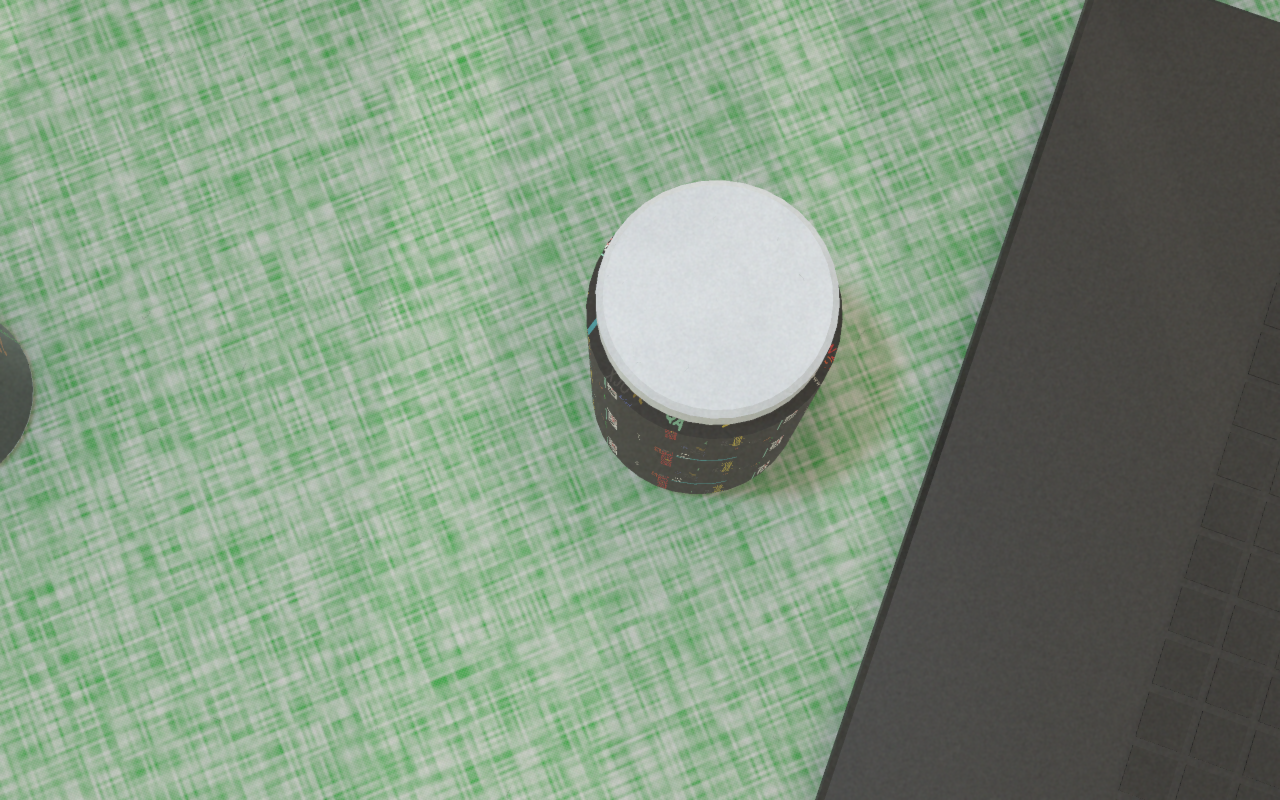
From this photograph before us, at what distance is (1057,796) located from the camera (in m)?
0.647

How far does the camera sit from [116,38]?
2.304 feet

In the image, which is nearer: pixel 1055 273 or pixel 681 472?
pixel 681 472

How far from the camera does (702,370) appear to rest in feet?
1.732

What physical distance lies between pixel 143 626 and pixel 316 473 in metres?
0.079

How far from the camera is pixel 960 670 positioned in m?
0.654

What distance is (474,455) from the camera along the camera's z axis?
2.222ft

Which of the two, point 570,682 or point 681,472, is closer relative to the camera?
point 681,472

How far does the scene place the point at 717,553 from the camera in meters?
0.672

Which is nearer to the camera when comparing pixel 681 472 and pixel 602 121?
pixel 681 472

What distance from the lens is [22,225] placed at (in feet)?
2.263

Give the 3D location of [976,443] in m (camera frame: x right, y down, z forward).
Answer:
(0.117, 0.015, 0.668)

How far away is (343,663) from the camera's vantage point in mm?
664

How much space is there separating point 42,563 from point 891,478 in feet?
0.979

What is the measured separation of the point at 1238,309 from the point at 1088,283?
53 mm

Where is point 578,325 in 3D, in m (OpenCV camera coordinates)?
(-0.022, -0.027, 0.686)

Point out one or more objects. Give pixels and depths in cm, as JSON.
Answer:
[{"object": "jar", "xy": [709, 334], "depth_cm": 53.0}]

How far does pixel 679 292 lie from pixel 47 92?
29.3 centimetres
